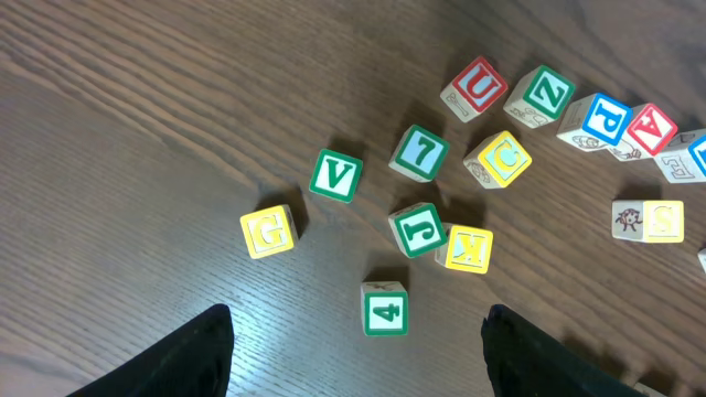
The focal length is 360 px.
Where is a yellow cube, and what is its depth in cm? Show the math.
Position in the image: (268, 224)
Endpoints: (245, 238), (292, 225)
Size in the image = sqrt((292 - 245)^2 + (238 - 225)^2) = 49 px
Physical size ≈ 3.3 cm
Depth = focal length * physical size / size in the image = 360 * 3.3 / 49 = 24.2 cm
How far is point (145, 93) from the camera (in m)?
0.27
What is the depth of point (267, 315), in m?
0.27
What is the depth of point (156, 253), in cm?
26.6
